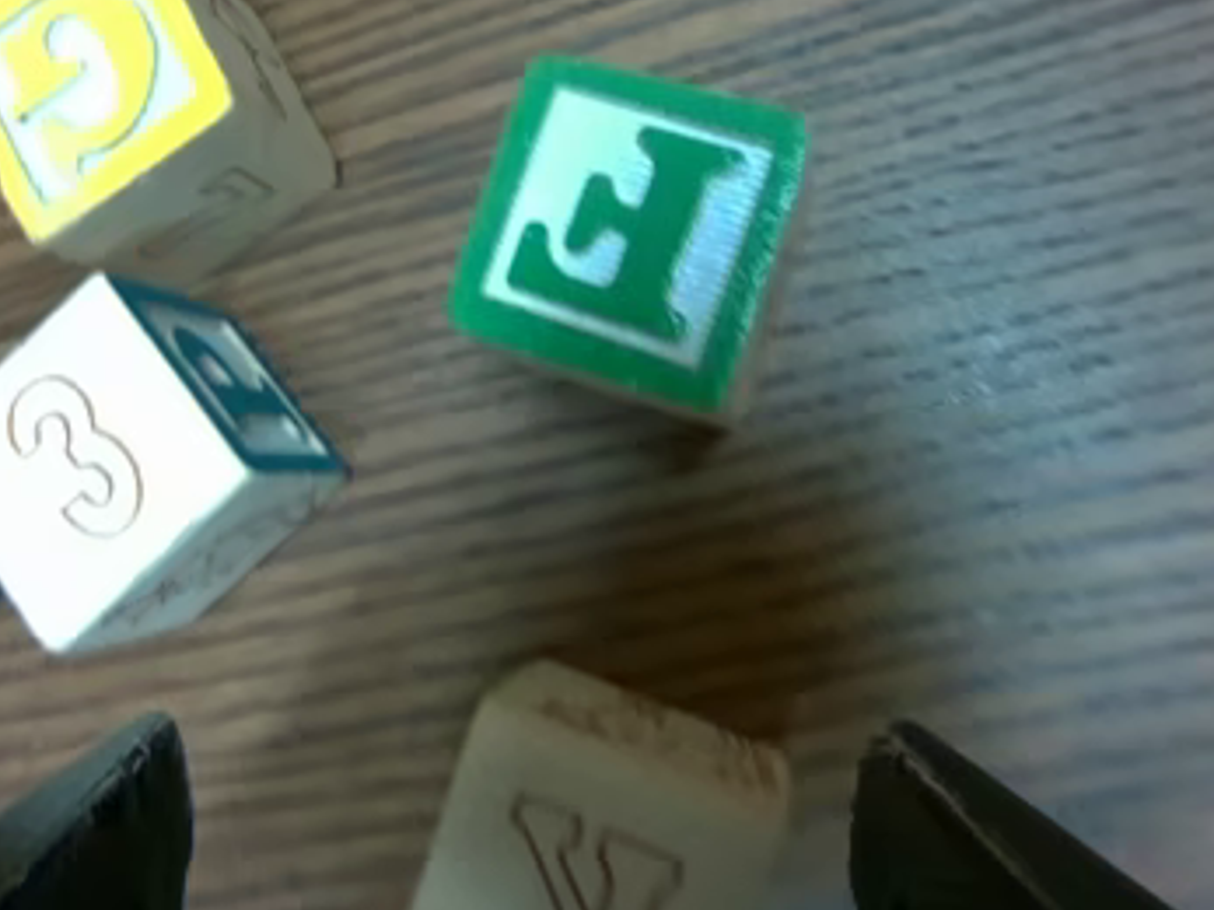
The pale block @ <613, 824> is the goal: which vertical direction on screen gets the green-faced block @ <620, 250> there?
down

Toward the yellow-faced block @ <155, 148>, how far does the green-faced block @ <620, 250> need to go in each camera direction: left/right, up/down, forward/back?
5.0 cm to the left, 1.3 cm up, 1.5 cm forward

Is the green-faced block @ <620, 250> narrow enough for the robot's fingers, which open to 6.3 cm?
yes

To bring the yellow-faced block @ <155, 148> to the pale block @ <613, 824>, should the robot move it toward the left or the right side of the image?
right

